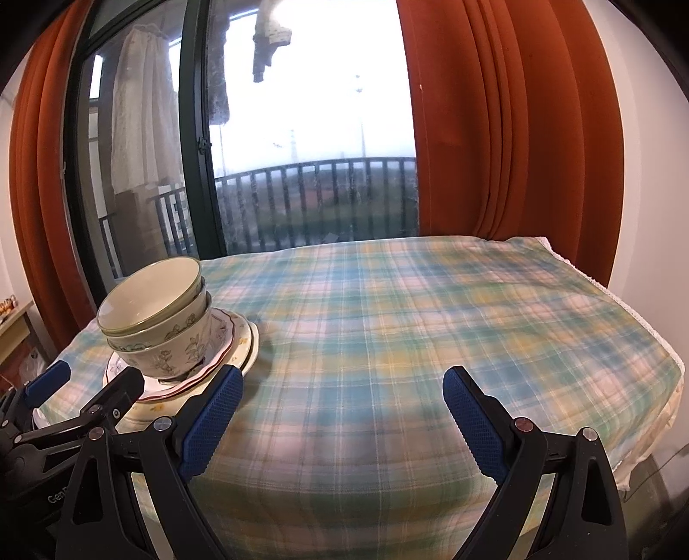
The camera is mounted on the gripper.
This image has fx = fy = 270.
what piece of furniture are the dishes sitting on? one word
table

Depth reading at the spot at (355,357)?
11.8 inches

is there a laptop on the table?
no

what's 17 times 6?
102

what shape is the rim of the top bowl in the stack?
round

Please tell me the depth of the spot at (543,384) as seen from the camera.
8.7 inches

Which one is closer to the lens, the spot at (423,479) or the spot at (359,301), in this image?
the spot at (423,479)

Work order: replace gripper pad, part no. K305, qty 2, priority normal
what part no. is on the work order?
K305

